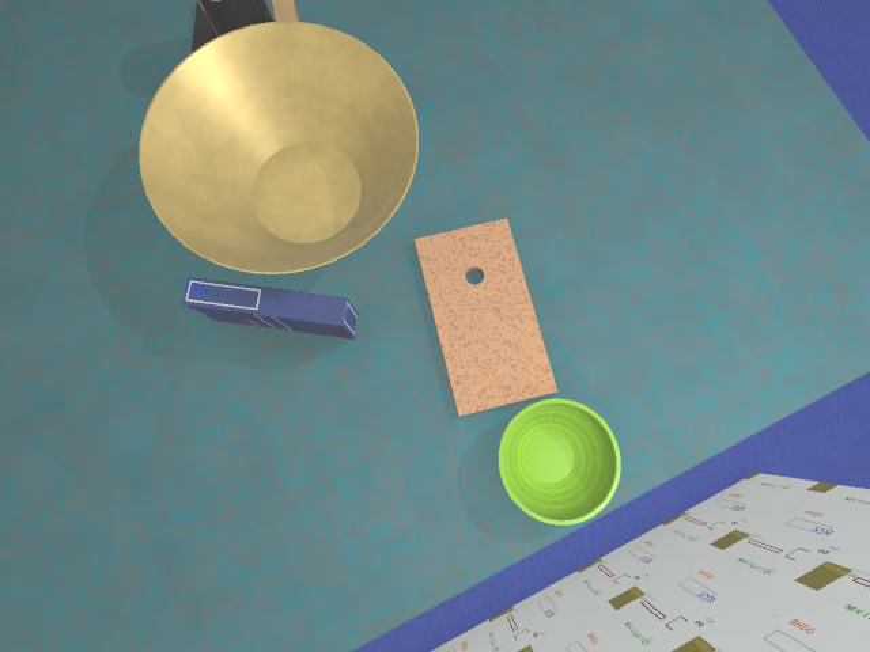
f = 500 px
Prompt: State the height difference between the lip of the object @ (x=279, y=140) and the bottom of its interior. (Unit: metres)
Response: around 0.104 metres

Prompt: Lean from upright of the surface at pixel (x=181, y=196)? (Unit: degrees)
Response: around 32 deg

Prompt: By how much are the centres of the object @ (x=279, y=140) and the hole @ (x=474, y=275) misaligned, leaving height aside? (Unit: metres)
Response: around 0.214 metres

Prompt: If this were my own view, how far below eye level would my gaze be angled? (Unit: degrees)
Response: around 79 deg

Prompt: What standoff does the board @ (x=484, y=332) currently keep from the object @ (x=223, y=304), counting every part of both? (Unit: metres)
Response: around 0.078 metres

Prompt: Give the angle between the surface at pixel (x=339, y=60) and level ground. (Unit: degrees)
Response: around 58 deg

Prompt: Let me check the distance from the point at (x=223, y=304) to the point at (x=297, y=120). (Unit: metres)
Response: around 0.235 metres

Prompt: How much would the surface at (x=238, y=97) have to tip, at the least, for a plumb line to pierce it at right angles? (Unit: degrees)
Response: around 57 deg

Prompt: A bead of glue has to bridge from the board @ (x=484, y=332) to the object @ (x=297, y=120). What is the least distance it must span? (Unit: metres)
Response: around 0.057 metres

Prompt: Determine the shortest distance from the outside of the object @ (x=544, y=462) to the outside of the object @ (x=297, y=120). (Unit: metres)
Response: around 0.217 metres

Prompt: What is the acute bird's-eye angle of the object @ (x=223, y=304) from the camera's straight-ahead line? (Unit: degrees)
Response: around 86 deg

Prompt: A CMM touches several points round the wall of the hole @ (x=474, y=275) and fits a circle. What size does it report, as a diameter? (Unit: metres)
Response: around 0.020 metres

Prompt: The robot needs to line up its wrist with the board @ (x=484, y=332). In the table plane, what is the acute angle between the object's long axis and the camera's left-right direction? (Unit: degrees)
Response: around 76 deg

